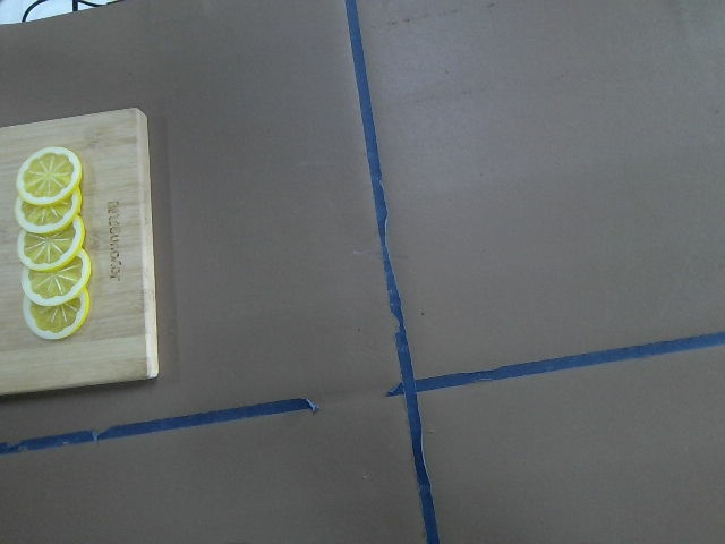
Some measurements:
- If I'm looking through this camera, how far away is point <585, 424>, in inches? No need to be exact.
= 16
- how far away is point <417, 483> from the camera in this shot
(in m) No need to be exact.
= 0.42
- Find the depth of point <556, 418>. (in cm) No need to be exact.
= 42
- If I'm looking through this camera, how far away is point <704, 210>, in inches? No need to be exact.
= 17
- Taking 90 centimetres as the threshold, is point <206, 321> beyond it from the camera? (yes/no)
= No.
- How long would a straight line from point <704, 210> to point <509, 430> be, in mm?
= 243
